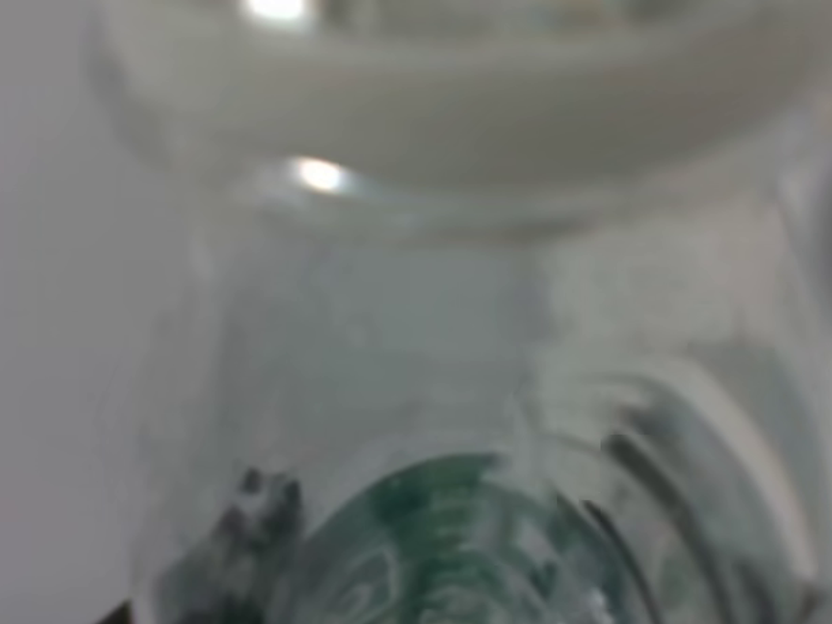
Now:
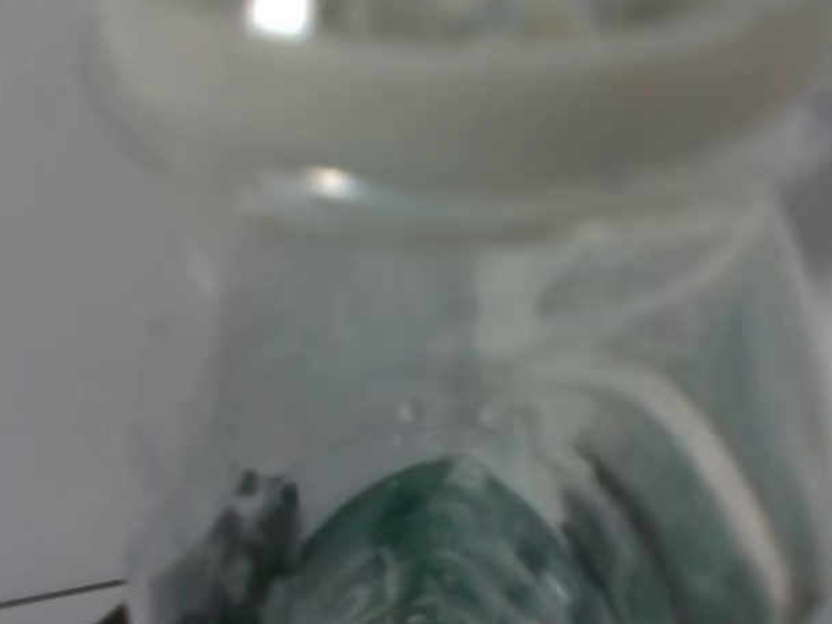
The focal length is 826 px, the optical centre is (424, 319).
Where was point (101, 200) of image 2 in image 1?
[178, 217]
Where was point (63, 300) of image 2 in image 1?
[124, 318]
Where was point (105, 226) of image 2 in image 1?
[179, 244]
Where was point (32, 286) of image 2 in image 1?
[94, 300]
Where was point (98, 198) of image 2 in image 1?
[176, 214]
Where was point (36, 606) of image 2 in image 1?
out of view
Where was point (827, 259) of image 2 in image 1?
out of view
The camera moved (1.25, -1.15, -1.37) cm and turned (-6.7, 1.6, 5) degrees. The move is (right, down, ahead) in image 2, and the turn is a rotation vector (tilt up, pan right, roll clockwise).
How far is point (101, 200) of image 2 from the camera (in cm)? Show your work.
Match in image 1: (178, 217)
Lens distortion: small
With the camera's turn undone = (178, 217) rotated by (6.7, -1.6, -5) degrees = (135, 140)
Shift in y = 140 - 200 = -60 px
Pixels from centre = 140 - 319 = -179 px
Depth = (focal length * move down - pixels from centre * move ahead) / shift = (826 * (-1.15) - (-179) * (-1.37)) / (-60) = (-949.9 - 245.23) / (-60) = -1195.13 / (-60) = 19.9 cm
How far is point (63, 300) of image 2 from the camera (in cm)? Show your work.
Match in image 1: (124, 318)
Lens distortion: small
With the camera's turn undone = (124, 318) rotated by (6.7, -1.6, -5) degrees = (93, 248)
Shift in y = 248 - 300 = -52 px
Pixels from centre = 248 - 319 = -71 px
Depth = (focal length * move down - pixels from centre * move ahead) / shift = (826 * (-1.15) - (-71) * (-1.37)) / (-52) = (-949.9 - 97.27) / (-52) = -1047.17 / (-52) = 20.1 cm
